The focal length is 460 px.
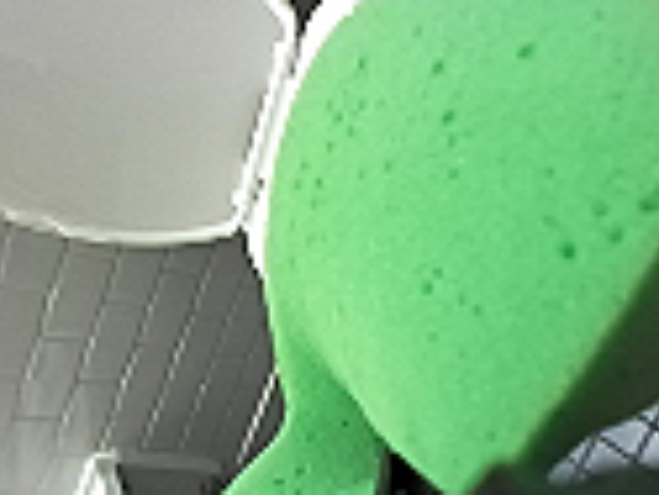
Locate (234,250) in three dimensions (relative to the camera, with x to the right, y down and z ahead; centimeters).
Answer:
(-18.9, 0.5, 93.7)

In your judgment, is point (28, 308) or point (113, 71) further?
point (28, 308)

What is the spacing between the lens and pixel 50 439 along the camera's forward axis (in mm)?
880

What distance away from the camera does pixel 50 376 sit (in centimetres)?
84.4

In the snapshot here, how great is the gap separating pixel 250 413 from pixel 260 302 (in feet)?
0.92

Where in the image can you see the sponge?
(508, 239)

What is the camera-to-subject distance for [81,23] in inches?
19.88

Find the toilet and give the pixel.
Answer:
(86, 118)

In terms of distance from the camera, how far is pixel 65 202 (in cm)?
51.5

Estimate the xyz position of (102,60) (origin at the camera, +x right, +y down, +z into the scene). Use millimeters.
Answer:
(-249, -207, 524)

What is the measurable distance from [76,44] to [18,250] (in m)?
0.40

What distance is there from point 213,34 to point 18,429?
0.77 metres

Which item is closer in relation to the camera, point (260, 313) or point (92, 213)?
point (92, 213)

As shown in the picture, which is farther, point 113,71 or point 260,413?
point 260,413

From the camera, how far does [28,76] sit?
0.50 metres

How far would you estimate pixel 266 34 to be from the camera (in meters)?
0.56

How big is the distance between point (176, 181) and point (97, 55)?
0.16m

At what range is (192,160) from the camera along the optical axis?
1.868 ft

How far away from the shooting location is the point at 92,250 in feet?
2.63
